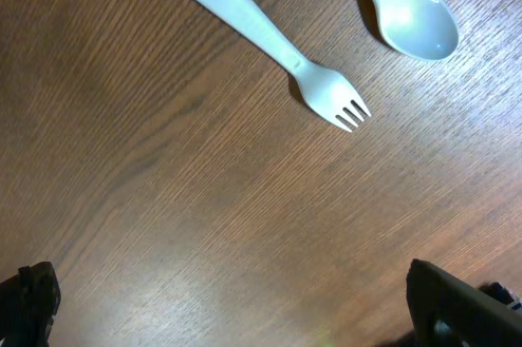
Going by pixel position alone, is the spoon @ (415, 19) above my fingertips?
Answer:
Yes.
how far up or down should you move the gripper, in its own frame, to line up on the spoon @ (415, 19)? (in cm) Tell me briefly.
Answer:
Shift 6.2 centimetres up.
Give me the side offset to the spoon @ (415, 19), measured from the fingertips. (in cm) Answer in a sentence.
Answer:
The lateral offset of the spoon @ (415, 19) from the gripper fingertips is 10.4 centimetres right.
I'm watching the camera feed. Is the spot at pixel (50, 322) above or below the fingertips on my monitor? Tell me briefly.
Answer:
In the picture, the spot at pixel (50, 322) is below the fingertips.
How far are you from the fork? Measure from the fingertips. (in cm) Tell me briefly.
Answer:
The fork lies roughly 14.4 centimetres from the fingertips.
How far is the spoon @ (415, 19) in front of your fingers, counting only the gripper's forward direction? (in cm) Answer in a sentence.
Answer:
Projected onto the approach axis, the distance from the fingertips to the spoon @ (415, 19) comes to 12.9 centimetres.
